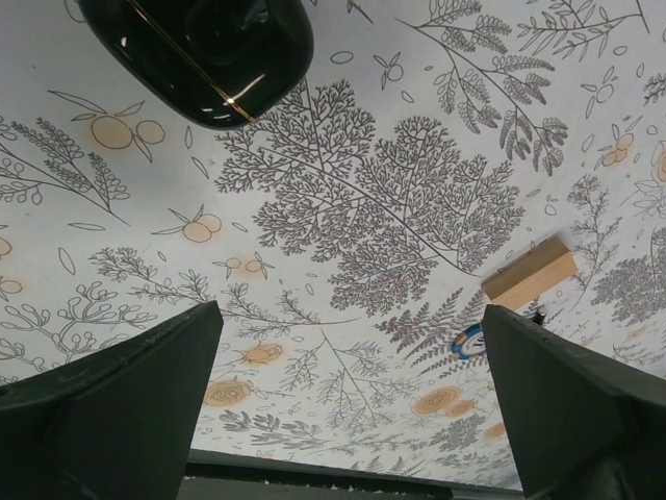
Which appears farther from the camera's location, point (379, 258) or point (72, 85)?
point (379, 258)

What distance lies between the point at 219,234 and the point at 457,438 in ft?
1.152

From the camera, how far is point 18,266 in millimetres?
164

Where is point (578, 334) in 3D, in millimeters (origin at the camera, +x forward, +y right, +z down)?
(340, 193, 67)

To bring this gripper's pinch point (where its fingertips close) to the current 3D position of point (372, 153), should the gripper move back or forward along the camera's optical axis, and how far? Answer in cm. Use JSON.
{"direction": "forward", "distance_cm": 2.1}

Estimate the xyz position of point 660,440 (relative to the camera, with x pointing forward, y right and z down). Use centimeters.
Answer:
(6.0, 4.6, 2.7)

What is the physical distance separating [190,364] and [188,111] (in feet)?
0.224

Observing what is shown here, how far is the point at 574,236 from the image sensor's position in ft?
0.805

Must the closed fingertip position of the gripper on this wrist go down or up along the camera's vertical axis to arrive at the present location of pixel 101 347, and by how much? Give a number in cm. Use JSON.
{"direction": "down", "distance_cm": 2.3}

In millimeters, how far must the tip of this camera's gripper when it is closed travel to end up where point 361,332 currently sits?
107

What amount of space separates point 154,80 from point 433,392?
0.294 meters

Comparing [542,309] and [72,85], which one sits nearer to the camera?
[72,85]

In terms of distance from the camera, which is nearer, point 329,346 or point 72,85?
point 72,85

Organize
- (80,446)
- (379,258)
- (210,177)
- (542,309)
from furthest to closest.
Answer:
1. (542,309)
2. (379,258)
3. (210,177)
4. (80,446)

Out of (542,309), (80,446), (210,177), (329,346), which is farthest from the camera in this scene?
(542,309)

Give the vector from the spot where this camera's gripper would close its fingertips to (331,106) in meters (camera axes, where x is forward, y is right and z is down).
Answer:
(0.004, -0.006, -0.069)

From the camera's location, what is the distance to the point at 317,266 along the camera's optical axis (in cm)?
20.6

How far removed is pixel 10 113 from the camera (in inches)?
5.08

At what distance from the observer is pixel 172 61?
0.356ft

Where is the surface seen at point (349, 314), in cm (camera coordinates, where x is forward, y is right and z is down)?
(23.7, 0.9, 3.4)

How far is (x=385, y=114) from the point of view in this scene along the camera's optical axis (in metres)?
0.160

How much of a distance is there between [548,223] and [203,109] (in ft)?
0.611

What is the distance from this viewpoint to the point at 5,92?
0.411 feet

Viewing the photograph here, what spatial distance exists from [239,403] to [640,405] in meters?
0.239

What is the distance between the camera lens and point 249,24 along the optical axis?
0.107 m

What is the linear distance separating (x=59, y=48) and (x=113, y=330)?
120mm

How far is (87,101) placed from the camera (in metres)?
0.132
